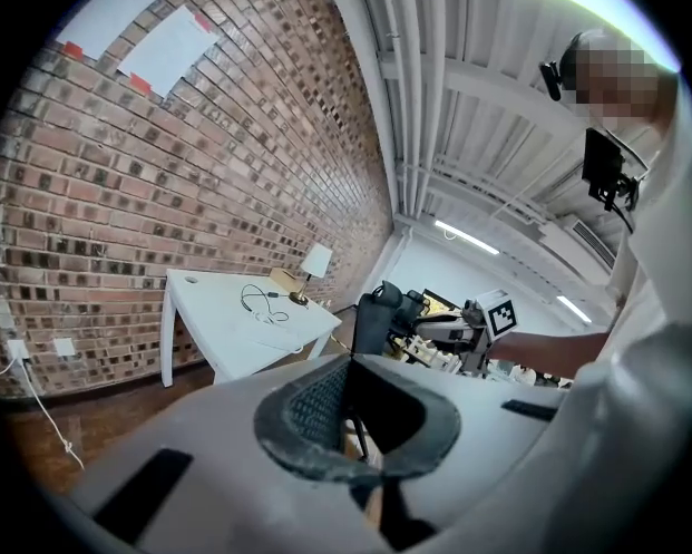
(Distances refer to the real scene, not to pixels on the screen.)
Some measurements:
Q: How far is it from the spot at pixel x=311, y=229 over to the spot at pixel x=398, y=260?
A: roughly 3.06 meters
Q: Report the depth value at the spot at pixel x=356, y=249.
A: roughly 2.48 meters
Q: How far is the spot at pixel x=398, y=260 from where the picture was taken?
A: roughly 3.97 meters
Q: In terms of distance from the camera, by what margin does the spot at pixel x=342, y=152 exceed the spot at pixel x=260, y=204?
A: roughly 0.30 meters
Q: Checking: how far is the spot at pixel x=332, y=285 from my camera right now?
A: roughly 2.39 meters
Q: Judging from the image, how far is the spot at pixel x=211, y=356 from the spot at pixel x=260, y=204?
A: roughly 0.76 meters
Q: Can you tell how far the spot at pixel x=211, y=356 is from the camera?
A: roughly 0.38 meters
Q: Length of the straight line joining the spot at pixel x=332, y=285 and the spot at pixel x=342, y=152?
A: roughly 1.69 meters
